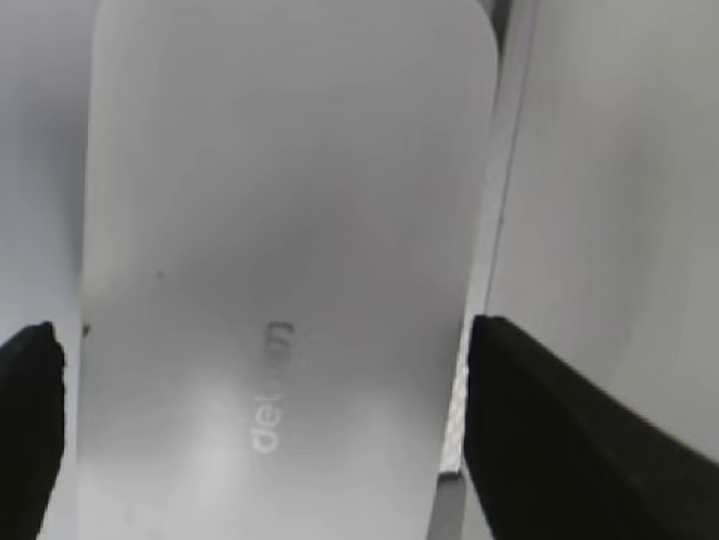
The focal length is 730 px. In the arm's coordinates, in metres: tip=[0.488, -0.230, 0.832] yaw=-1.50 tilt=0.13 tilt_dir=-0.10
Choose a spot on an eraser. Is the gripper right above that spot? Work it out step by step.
Eraser: at (284, 258)
Spot straight below the gripper: (261, 352)
Offset right in the picture ≈ 0.004 m
Offset up in the picture ≈ 0.016 m
Picture right, in the arm's axes = (cos(yaw), sin(yaw)) = (cos(-1.50), sin(-1.50)) = (0.071, -0.997)
Picture up, in the arm's axes = (-sin(yaw), cos(yaw)) = (0.997, 0.071)
Move = offset right * picture right + offset up * picture up = 0.004 * (0.071, -0.997) + 0.016 * (0.997, 0.071) = (0.016, -0.003) m
Target = tip + move = (0.488, -0.230) + (0.016, -0.003) = (0.504, -0.233) m
Length of the move = sqrt(0.016^2 + (-0.003)^2) = 0.016 m
Lined up (within 0.02 m)? 0.016 < 0.02, so yes
